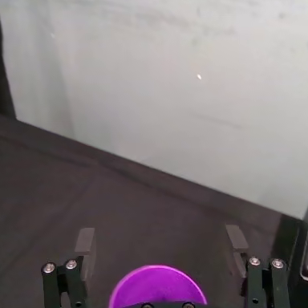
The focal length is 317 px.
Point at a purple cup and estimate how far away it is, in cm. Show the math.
Pixel: (158, 288)
Edge pixels: (114, 289), (196, 283)
Size in pixels = √((196 − 114)² + (289 − 283)²) = 82 px
Real size ≈ 5.7 cm
Depth = focal length × real size ÷ size in pixels = 317 × 5.7 ÷ 82 = 22.0 cm
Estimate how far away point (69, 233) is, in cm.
36.8
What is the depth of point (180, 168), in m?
0.79
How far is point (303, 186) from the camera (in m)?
0.64
